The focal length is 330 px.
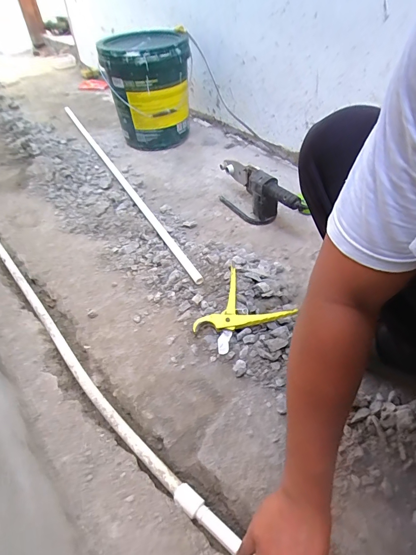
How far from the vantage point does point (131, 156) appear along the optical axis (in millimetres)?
1222

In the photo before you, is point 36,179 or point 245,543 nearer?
point 245,543

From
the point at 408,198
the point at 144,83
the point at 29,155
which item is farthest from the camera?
the point at 29,155

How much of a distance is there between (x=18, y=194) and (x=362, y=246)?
3.554ft

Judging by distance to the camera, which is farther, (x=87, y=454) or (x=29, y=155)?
(x=29, y=155)

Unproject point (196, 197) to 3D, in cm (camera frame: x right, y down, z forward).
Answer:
(-3.5, -24.5, 101.3)

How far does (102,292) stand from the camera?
0.752 meters

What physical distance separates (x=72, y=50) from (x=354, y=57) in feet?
6.480

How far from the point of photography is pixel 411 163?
0.818ft

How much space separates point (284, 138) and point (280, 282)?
24.32 inches

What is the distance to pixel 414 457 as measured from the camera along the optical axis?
0.465 m

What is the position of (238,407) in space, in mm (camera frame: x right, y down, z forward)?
(52, 219, 557)

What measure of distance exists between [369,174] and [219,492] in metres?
0.474

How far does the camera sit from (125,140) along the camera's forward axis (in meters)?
1.279

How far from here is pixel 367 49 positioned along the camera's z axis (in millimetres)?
821

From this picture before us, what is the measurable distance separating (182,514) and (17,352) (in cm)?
43.1

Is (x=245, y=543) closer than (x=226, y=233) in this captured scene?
Yes

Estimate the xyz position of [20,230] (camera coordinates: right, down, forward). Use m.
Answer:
(-0.526, -0.132, 0.929)

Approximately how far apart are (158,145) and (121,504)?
1093mm

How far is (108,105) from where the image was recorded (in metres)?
1.537

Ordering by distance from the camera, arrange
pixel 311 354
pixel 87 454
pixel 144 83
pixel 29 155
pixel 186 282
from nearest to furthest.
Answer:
pixel 311 354
pixel 87 454
pixel 186 282
pixel 144 83
pixel 29 155

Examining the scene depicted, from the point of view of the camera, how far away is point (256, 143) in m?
1.217

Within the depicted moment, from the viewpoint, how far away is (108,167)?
3.705 feet
